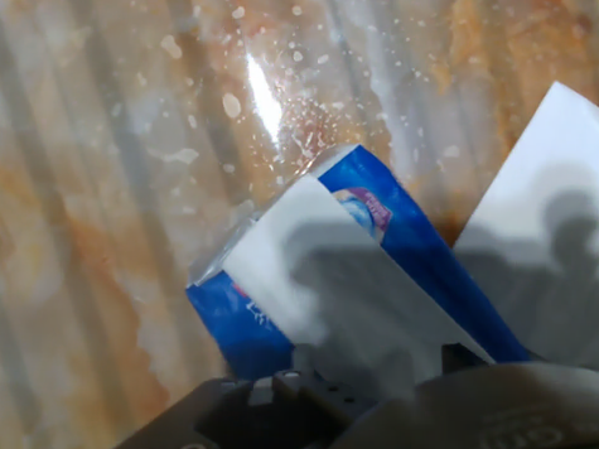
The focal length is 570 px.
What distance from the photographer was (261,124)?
27.5cm

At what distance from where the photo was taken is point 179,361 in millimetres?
286

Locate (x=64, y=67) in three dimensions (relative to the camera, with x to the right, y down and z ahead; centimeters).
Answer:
(-11.3, -7.5, 27.2)

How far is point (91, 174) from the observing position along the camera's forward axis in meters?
0.276

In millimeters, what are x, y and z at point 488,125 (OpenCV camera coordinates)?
(90, -47, 277)

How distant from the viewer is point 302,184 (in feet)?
0.748

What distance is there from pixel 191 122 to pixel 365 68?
87 millimetres

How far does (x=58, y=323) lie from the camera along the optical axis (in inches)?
11.16

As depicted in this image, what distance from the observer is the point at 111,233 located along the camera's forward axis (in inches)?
11.00

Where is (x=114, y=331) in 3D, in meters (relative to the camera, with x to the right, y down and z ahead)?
(-0.093, 0.054, 0.284)

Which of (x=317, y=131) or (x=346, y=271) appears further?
(x=317, y=131)

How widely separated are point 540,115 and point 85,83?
218 mm

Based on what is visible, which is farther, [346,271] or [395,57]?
[395,57]

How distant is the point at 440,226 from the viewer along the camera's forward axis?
28.2 centimetres

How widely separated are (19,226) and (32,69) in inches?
2.99

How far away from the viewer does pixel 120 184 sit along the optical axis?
277mm

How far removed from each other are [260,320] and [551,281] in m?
0.145

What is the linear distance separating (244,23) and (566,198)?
0.574 ft

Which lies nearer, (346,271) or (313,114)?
(346,271)

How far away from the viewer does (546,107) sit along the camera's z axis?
0.275 m

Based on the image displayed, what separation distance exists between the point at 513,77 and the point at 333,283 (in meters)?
0.135
